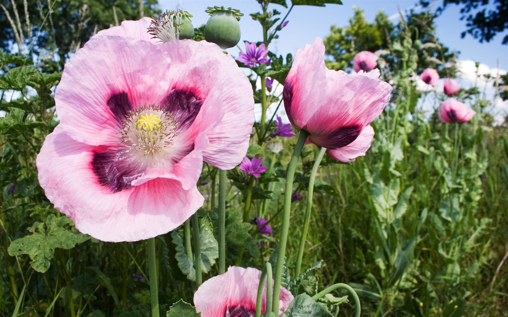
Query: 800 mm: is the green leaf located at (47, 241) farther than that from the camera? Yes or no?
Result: No.
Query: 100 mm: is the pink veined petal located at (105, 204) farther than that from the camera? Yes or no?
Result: Yes.
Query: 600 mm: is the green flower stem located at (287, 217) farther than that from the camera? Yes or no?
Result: No.
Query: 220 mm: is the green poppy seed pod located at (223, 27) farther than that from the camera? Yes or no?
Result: Yes.
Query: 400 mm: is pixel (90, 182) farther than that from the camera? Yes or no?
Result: No.
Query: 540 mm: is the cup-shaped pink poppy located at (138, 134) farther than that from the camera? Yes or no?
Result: No.
